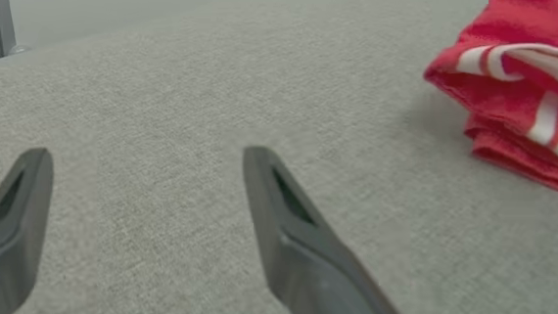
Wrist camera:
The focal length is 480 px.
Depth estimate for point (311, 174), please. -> 22.1 centimetres
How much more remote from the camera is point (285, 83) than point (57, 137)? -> 7.4 centimetres
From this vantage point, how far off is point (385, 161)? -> 24.0 centimetres
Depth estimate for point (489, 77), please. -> 23.4 centimetres
